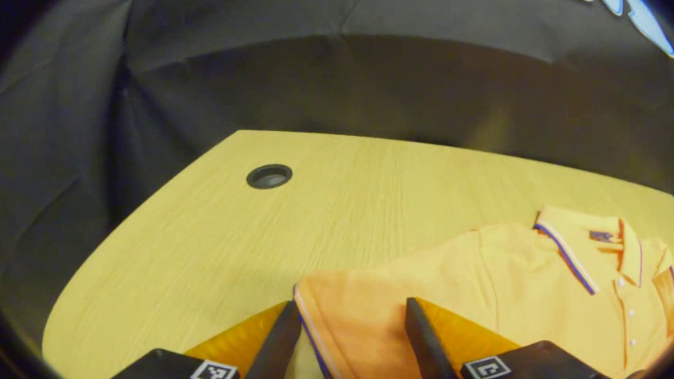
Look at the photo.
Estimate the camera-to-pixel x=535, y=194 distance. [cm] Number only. 24.7
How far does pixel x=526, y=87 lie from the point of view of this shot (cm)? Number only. 26.7
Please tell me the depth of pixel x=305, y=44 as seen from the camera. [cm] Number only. 33.1
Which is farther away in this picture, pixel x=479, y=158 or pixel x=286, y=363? pixel x=479, y=158
